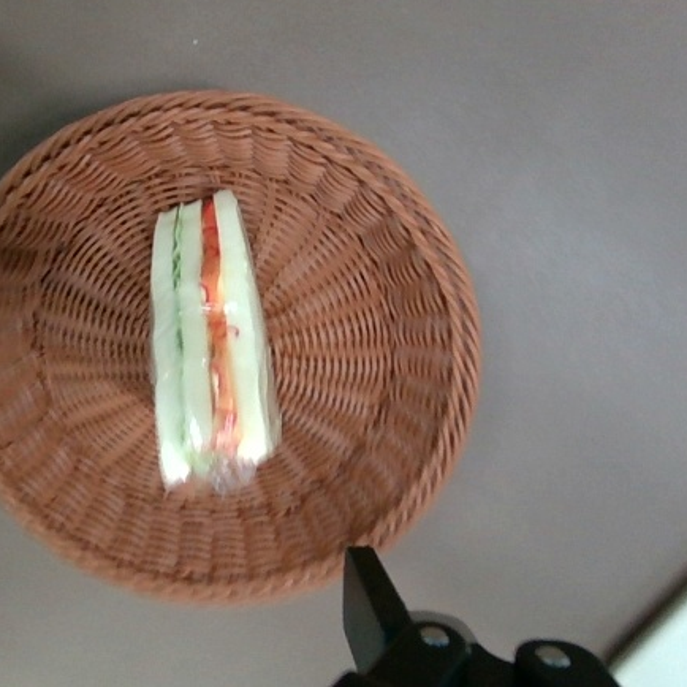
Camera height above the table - 37 centimeters.
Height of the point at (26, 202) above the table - 5 centimeters.
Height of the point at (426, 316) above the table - 4 centimeters.
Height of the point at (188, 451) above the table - 13 centimeters.
